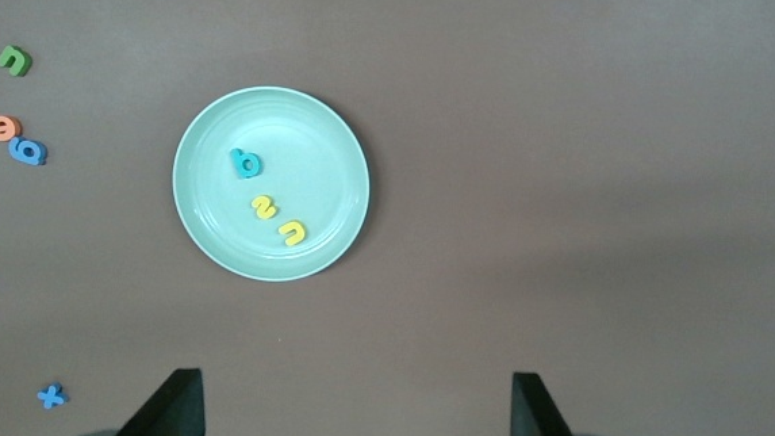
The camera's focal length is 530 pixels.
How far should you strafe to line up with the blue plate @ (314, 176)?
left 7.1 centimetres
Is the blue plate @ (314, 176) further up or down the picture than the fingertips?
up
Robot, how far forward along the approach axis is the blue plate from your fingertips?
38.6 centimetres
